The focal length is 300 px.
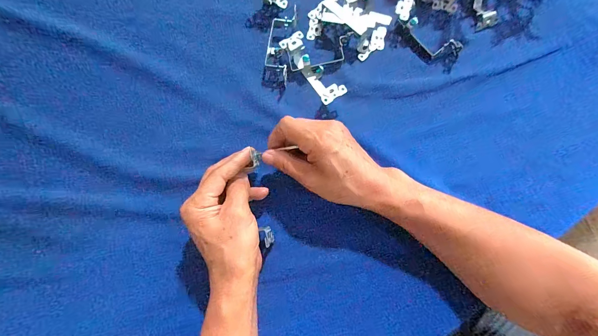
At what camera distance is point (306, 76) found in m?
0.399

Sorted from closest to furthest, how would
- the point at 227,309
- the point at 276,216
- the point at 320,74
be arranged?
1. the point at 227,309
2. the point at 276,216
3. the point at 320,74

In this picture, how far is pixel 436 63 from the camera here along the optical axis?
39.9 centimetres

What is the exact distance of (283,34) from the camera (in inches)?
16.26

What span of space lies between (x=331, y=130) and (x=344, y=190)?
6.0 cm

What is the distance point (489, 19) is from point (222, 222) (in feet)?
1.420

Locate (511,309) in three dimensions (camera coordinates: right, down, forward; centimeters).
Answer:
(20.8, 13.8, 28.9)

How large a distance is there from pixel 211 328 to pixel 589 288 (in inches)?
13.17

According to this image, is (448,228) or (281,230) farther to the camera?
(281,230)

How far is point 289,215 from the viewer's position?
356 mm

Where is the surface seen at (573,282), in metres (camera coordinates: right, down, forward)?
(0.240, 0.100, 0.258)

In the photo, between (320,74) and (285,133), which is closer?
(285,133)

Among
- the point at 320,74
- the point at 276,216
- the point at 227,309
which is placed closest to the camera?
the point at 227,309

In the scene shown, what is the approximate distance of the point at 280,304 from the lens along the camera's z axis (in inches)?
13.32

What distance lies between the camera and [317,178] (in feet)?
0.986

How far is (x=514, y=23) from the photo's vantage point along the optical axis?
411 mm

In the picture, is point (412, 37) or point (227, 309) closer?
point (227, 309)

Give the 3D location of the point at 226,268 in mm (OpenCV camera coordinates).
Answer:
(-68, 94, 276)

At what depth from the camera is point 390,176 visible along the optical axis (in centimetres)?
30.9

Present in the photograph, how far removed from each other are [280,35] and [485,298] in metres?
0.400

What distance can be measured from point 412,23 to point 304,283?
0.359 meters

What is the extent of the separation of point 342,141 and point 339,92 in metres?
0.094

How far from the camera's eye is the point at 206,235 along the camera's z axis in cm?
27.4
